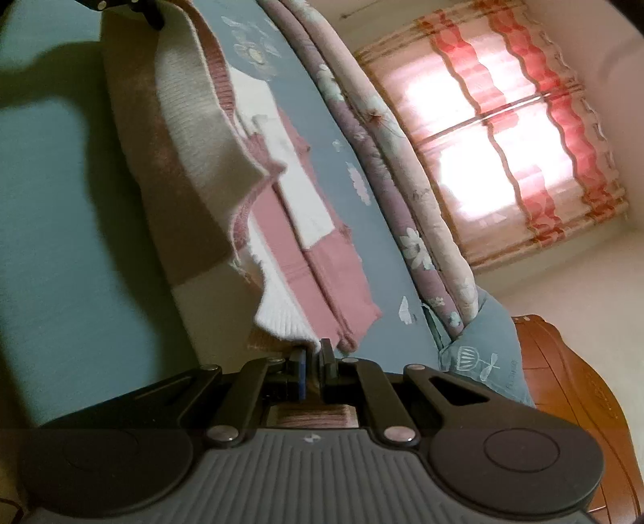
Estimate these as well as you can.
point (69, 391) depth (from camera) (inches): 4.5
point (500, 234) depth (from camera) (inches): 84.4
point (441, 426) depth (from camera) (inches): 2.4
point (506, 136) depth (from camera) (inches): 74.2
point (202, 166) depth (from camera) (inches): 5.5
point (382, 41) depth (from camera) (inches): 79.2
